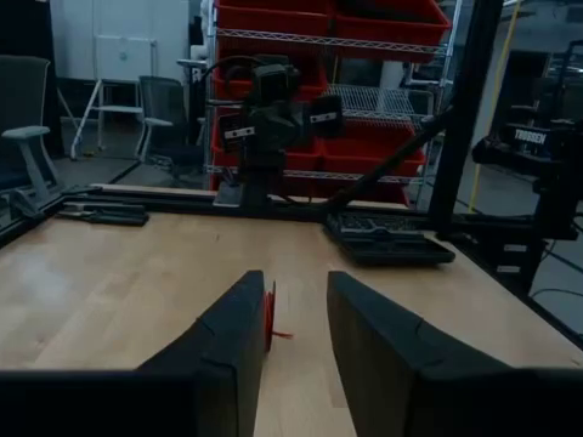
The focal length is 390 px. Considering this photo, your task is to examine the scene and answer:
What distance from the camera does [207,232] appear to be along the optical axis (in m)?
0.661

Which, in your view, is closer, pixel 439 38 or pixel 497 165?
pixel 497 165

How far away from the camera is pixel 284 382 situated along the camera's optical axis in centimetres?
33.9

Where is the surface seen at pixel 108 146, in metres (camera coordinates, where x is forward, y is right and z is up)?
(4.572, -2.203, 0.871)

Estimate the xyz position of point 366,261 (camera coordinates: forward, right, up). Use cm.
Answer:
(58.7, 10.8, -6.3)

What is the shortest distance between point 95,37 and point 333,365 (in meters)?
4.959

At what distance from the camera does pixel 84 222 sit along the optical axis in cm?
64.8

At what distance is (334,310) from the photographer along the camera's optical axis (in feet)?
0.319

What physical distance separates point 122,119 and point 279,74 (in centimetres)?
474.0

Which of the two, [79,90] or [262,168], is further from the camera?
[79,90]

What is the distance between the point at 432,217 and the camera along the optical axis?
0.782 m

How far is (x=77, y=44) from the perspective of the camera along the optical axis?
4236 mm

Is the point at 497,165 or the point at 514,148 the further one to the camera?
the point at 497,165

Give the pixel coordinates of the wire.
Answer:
(270, 323)

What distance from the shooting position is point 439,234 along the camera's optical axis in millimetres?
763

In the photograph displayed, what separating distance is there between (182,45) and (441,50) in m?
3.280

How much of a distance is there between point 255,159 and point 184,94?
2865mm

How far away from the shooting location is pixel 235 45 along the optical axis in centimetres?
184.8
